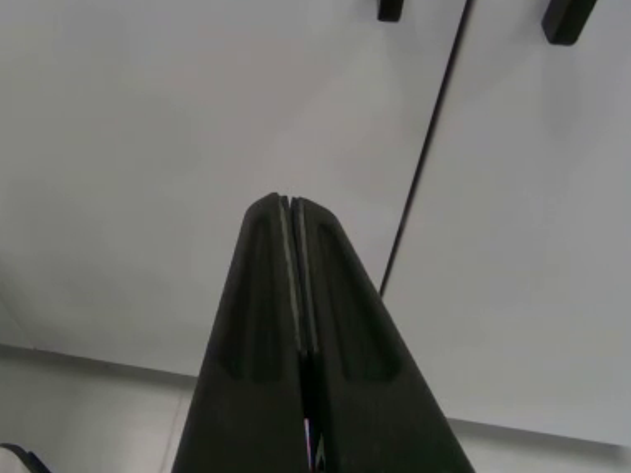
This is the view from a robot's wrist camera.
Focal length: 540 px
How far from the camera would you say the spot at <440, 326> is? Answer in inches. 19.1
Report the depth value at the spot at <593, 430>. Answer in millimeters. 621
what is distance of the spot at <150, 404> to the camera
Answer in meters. 0.700
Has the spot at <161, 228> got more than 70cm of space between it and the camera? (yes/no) No
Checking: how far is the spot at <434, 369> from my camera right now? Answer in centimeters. 55.0
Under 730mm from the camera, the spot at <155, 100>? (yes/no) Yes
